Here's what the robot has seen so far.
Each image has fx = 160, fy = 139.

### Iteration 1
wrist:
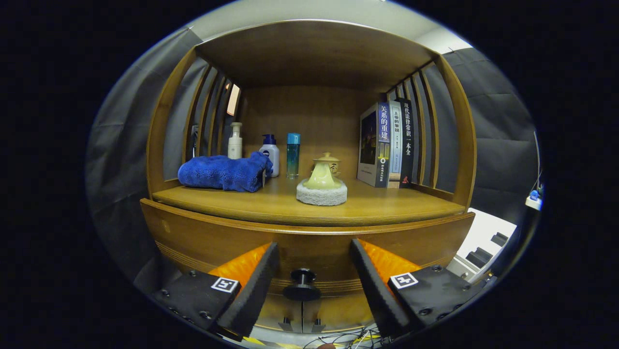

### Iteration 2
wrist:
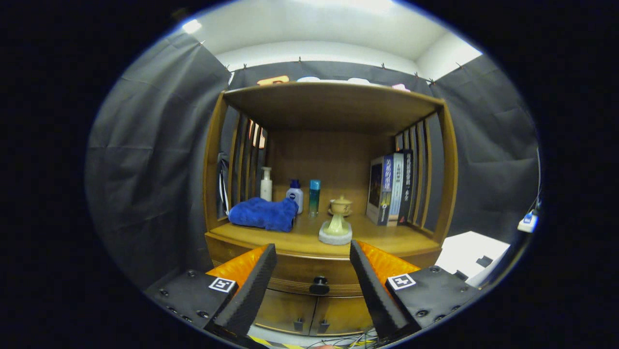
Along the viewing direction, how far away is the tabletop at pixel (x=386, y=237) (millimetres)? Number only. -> 363
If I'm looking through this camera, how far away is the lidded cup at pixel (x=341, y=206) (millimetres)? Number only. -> 561
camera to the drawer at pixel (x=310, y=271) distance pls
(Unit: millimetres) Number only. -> 279
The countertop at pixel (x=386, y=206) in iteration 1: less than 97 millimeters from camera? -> nope
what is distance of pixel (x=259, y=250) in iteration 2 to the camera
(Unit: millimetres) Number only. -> 126
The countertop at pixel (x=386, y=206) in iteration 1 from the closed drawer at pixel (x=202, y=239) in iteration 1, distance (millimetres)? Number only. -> 261
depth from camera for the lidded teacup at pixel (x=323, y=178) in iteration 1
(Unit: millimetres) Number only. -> 237
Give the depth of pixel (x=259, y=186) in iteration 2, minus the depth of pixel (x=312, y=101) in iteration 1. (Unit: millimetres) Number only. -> 93
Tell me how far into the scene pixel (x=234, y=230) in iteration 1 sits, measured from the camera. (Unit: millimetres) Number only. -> 144
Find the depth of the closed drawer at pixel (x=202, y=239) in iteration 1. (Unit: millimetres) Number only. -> 145
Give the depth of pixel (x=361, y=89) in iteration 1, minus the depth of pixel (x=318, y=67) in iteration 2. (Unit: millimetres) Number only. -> -687
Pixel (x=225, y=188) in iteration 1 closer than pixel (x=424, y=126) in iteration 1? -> yep
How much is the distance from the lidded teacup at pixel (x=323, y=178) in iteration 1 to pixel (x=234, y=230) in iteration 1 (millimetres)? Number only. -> 148
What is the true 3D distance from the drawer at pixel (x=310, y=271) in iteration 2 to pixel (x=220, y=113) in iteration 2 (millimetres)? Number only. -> 471
